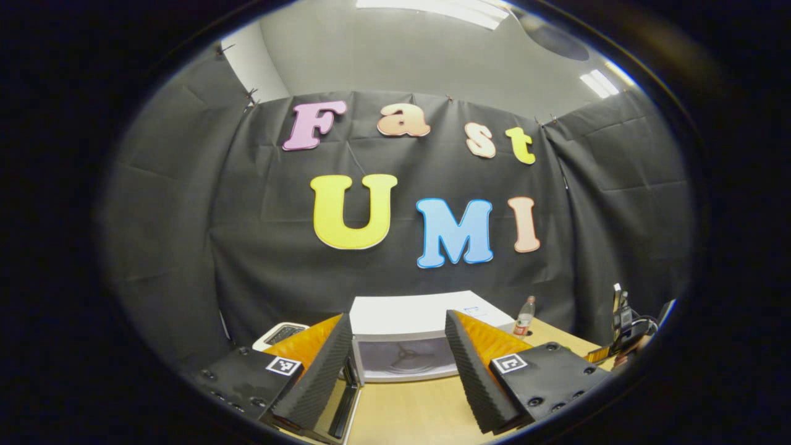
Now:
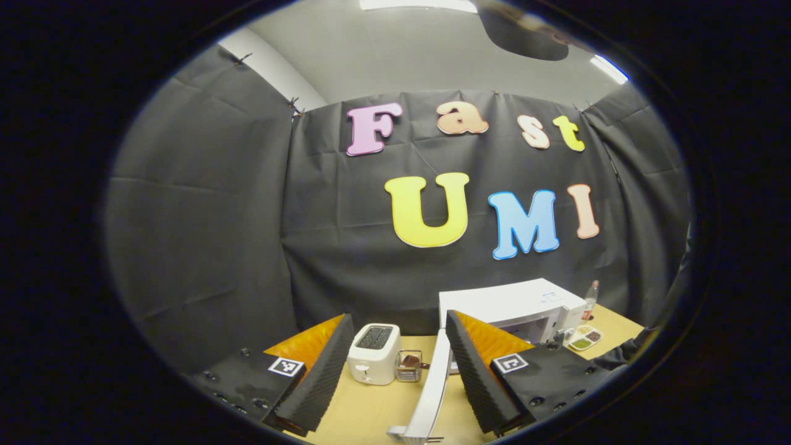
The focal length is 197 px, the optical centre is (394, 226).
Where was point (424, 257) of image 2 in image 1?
[343, 259]
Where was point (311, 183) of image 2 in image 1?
[244, 175]
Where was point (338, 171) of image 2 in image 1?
[271, 164]
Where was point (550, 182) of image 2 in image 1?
[489, 192]
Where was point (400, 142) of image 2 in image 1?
[336, 140]
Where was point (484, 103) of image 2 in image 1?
[434, 108]
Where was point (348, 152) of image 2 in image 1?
[284, 146]
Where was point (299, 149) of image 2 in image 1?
[242, 139]
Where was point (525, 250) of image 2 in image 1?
[454, 260]
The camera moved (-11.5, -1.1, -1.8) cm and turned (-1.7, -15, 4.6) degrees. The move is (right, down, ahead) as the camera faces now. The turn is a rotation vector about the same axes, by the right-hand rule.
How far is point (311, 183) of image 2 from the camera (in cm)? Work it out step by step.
In image 1: (244, 175)
Lens distortion: too large to triangulate
Depth by eye ≈ 85.8 cm
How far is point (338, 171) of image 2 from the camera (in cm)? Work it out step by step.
In image 1: (271, 164)
Lens distortion: too large to triangulate
Depth by eye ≈ 85.6 cm
